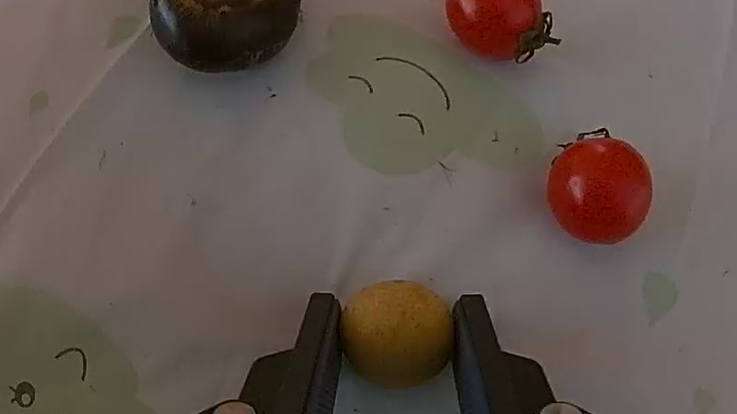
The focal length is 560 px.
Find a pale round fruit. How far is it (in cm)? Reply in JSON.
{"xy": [394, 325], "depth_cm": 10.7}
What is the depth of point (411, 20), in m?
0.161
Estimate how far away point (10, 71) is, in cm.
14.7
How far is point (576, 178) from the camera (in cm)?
12.3
